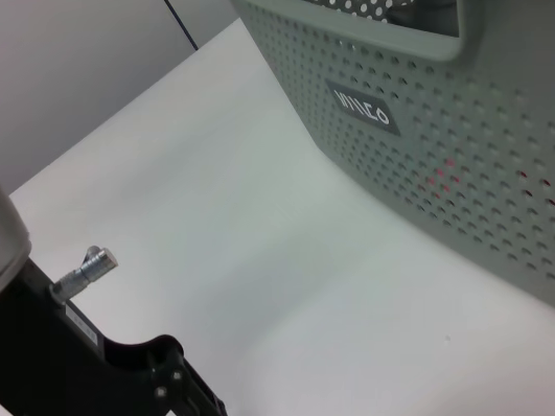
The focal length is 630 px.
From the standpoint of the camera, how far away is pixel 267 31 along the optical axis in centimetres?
36.5

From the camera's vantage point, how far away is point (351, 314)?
14.19 inches

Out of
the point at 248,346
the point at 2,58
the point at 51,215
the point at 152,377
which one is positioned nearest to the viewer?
the point at 152,377

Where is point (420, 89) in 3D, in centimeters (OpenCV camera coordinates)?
(5.7, -4.7, 25.4)

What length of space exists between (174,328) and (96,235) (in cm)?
16.8

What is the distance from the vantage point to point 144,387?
0.242 m

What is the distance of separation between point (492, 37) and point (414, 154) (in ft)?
0.351

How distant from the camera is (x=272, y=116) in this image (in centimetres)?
55.0

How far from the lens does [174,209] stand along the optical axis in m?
0.525

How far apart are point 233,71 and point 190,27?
20.5 centimetres

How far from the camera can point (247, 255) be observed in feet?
1.440

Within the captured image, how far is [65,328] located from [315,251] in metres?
0.212

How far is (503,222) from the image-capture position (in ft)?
0.896

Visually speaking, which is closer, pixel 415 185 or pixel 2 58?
pixel 415 185

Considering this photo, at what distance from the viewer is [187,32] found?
821mm

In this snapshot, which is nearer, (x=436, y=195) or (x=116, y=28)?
(x=436, y=195)

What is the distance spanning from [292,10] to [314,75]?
0.054m

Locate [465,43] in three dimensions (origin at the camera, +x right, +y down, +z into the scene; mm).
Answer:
(58, -51, 200)

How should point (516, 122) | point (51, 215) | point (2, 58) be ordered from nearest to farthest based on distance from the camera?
point (516, 122) → point (51, 215) → point (2, 58)

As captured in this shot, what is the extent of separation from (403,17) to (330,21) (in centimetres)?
22.0

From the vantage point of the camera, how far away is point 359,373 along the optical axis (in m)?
0.331

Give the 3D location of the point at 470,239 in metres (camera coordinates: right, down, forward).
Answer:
(0.095, 0.016, 0.313)

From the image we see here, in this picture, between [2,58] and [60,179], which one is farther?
[2,58]
